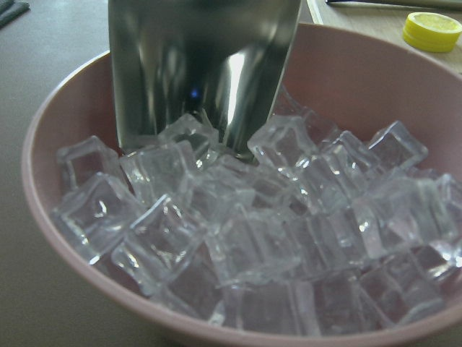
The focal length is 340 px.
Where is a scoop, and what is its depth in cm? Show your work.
Location: (207, 59)
Endpoints: (113, 79), (280, 79)
Apparent size = 280 - 113 = 167 px
Actual size ~ 8.8 cm
Distance from the camera = focal length * actual size / apparent size = 340 * 8.8 / 167 = 17.9 cm
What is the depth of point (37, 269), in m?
0.196
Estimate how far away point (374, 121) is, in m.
0.216
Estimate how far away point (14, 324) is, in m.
0.174
